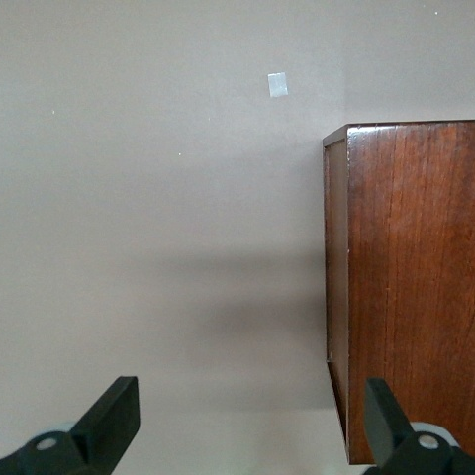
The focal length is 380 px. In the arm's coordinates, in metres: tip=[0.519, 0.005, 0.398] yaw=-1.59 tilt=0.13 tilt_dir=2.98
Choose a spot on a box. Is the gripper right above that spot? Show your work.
Box: pixel (461, 287)
Where the gripper would land: (274, 224)
Error right in the picture ≈ 0.182 m
Error up in the picture ≈ -0.027 m
Picture right, in the arm's axes = (cos(yaw), sin(yaw)) = (cos(-1.59), sin(-1.59)) = (-0.019, -1.000)
Picture up, in the arm's axes = (-sin(yaw), cos(yaw)) = (1.000, -0.019)
Move = error right × picture right + error up × picture up = 0.182 × (-0.019, -1.000) + (-0.027) × (1.000, -0.019) = (-0.030, -0.181) m
Goal = tip + move = (0.519, 0.005) + (-0.030, -0.181) = (0.489, -0.176) m
Length of the move = √((-0.030)² + (-0.181)²) = 0.183 m
Lined up (within 0.02 m)? 0.183 ≥ 0.02, so no
